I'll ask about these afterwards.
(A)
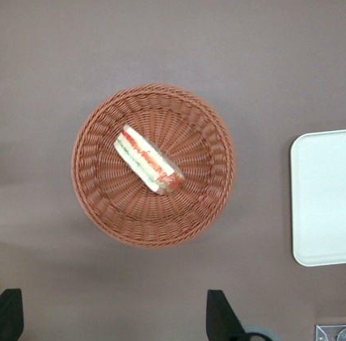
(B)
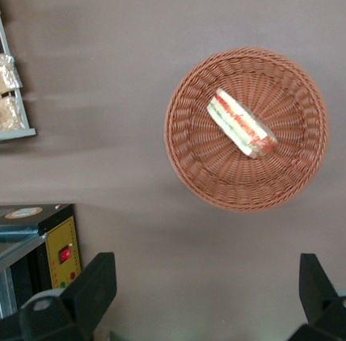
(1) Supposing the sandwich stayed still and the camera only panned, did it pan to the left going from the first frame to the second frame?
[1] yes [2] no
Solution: [1] yes
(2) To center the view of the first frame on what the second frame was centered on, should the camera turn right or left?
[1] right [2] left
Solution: [2] left
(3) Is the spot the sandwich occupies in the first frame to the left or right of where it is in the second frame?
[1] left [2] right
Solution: [1] left
